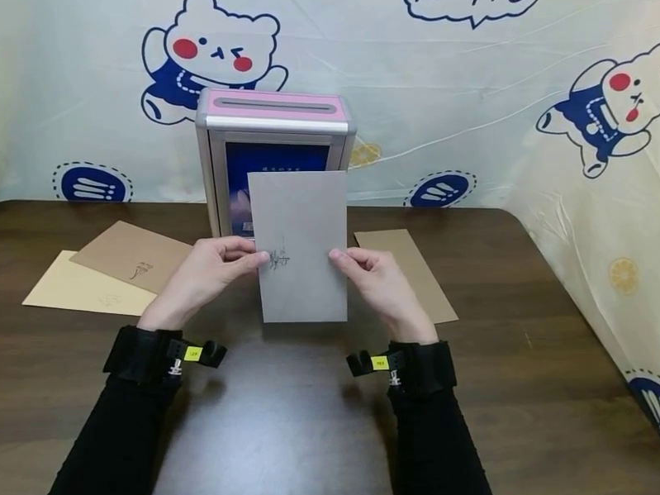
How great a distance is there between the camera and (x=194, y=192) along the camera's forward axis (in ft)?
2.331

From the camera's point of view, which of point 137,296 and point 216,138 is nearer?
point 216,138

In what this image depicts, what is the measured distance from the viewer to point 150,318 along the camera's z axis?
0.390 m

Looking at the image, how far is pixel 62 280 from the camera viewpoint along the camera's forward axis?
1.882 feet

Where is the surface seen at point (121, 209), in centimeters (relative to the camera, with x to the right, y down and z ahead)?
(-38.9, -8.0, 71.4)

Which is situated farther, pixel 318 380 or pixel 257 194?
pixel 318 380

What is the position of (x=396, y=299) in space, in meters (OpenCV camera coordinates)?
(0.073, 0.064, 0.429)

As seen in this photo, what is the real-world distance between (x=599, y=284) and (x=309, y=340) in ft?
1.536

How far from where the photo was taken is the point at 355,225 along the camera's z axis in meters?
0.767

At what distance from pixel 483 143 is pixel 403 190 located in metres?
0.172

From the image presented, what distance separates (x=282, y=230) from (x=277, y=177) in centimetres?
7.1

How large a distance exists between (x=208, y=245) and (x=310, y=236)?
12.0 cm

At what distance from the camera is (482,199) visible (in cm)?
81.6

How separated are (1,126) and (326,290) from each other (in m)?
0.554

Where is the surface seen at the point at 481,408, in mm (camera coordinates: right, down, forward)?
(205, 242, 535)

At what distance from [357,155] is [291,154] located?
0.560 feet

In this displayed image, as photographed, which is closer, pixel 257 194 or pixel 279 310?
pixel 257 194

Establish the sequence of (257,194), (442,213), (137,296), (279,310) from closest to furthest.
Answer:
1. (257,194)
2. (279,310)
3. (137,296)
4. (442,213)

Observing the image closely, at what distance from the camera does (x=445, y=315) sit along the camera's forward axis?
0.624 meters

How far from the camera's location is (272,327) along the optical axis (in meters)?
0.572

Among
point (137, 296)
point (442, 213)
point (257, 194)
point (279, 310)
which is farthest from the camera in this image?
point (442, 213)

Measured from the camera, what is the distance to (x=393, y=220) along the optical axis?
799 millimetres

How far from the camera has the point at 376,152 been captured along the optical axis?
0.665 meters
